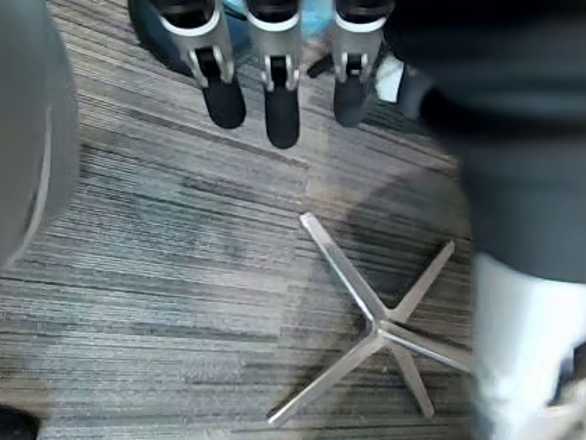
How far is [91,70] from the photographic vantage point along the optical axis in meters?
0.55

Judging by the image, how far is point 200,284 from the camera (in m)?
0.62

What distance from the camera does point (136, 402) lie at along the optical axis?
1.923 feet

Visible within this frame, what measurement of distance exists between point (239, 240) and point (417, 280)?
12.92 inches

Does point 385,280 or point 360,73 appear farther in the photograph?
point 385,280

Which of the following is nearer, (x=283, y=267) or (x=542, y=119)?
(x=542, y=119)

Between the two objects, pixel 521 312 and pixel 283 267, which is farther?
pixel 283 267

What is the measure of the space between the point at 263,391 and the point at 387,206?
0.37 m

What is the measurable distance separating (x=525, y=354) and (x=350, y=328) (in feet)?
2.22

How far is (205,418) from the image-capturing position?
2.055 feet

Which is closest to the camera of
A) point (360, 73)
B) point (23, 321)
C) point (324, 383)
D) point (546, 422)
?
point (546, 422)

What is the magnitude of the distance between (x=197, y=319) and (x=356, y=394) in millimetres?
314

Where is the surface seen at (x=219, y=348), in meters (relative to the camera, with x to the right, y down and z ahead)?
(-0.105, 0.187, 0.631)

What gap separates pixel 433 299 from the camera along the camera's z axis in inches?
30.85

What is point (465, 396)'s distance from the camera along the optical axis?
84.2 centimetres

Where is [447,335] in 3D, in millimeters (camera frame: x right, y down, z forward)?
(300, 223, 796)

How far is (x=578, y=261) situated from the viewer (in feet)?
0.19

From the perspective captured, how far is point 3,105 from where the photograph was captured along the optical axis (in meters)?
0.16

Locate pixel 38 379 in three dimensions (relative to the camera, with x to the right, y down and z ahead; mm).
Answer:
(-307, 193, 543)

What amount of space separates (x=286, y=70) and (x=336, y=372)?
599mm

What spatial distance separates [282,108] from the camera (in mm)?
158

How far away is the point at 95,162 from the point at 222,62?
471 millimetres

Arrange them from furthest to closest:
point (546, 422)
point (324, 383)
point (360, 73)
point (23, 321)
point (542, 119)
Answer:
point (324, 383)
point (23, 321)
point (360, 73)
point (546, 422)
point (542, 119)
